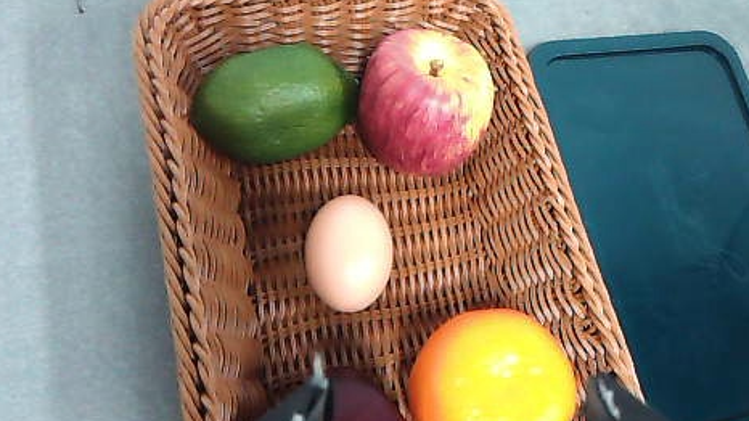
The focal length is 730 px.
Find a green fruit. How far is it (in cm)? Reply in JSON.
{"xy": [270, 103], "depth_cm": 35.5}
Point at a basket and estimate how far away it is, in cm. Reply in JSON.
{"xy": [487, 235], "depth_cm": 41.3}
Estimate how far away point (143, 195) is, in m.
0.386
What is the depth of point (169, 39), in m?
0.360
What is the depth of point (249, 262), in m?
0.372
